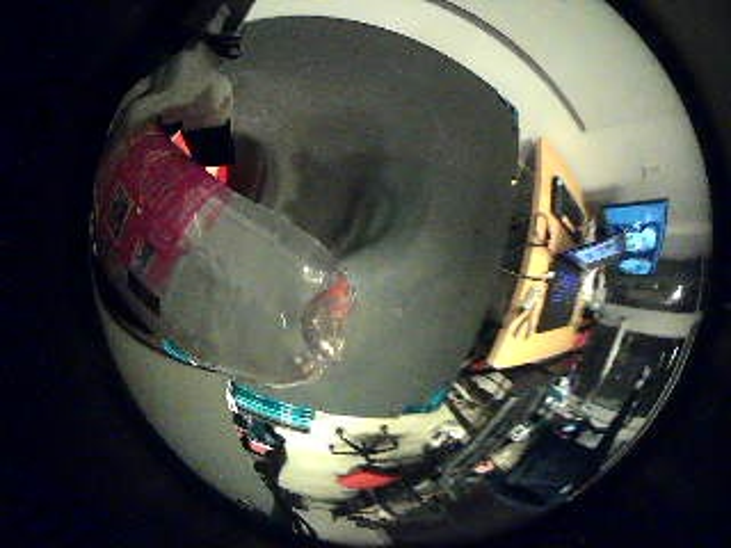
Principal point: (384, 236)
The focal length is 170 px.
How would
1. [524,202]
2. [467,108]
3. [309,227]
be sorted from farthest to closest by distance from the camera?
[524,202]
[467,108]
[309,227]

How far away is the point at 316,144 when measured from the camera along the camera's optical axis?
228mm

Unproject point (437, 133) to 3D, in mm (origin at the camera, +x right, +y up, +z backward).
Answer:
(71, 188, -287)

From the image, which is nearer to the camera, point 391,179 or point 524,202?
point 391,179

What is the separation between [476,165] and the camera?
0.308m

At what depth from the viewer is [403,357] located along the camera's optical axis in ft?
0.805

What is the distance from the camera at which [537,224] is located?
383 millimetres

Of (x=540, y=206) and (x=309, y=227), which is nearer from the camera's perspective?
(x=309, y=227)

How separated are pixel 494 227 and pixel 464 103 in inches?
11.16

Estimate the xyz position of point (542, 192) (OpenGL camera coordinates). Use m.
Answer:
(0.413, 0.124, -0.400)

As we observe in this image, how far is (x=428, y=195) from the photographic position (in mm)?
273

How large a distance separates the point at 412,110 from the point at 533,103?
0.443 metres

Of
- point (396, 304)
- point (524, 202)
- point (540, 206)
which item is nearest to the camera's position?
point (396, 304)

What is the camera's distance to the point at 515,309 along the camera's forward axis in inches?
14.08

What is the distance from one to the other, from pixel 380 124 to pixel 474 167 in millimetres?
189

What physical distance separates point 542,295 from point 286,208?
0.617 m

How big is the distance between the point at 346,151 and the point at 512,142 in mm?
400

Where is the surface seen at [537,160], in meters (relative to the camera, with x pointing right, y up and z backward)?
(0.451, 0.243, -0.436)

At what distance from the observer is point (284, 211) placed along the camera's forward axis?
0.212 metres

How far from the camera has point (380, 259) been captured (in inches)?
9.68

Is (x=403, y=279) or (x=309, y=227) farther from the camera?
(x=403, y=279)

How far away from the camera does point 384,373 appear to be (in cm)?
23.6

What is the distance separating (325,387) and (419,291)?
223 mm
